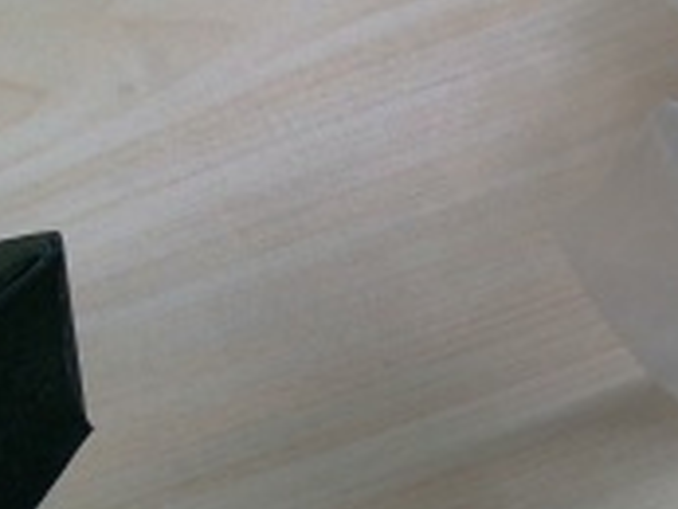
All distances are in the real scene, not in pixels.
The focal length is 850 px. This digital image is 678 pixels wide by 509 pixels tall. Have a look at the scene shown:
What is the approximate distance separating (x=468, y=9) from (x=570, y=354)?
0.252 ft

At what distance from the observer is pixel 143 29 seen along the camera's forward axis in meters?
0.185

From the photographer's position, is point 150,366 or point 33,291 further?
point 150,366

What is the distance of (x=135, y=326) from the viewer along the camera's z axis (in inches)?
6.64

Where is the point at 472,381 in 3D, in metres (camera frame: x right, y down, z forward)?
(0.026, 0.024, 0.161)

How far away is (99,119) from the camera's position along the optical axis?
180mm

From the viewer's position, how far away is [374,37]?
0.594 feet

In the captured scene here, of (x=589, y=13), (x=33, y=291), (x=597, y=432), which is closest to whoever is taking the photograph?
(x=33, y=291)

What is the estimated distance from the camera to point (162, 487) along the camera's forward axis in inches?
6.31

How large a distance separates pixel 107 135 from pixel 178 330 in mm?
44

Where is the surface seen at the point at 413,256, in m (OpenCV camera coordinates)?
(0.015, 0.000, 0.168)

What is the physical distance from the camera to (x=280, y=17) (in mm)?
184

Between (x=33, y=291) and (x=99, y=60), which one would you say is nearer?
(x=33, y=291)

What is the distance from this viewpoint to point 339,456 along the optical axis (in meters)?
0.159

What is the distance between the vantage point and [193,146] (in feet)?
0.582

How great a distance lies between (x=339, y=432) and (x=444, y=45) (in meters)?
0.083

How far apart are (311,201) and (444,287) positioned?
0.105ft

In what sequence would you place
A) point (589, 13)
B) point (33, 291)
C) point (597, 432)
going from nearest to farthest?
1. point (33, 291)
2. point (597, 432)
3. point (589, 13)

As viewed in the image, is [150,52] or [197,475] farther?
[150,52]

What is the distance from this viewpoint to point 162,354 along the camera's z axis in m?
0.167

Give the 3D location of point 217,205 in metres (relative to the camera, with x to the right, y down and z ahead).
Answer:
(-0.024, -0.010, 0.174)

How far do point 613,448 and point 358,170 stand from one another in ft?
0.243

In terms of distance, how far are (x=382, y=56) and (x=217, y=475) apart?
0.297 feet
